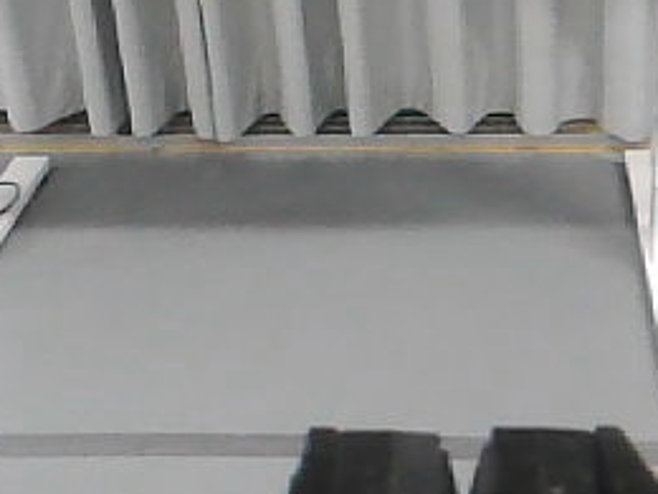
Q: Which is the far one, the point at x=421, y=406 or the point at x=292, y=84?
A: the point at x=292, y=84
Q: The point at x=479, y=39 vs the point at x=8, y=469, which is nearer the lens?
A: the point at x=8, y=469
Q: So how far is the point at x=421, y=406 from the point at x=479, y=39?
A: approximately 0.80 m
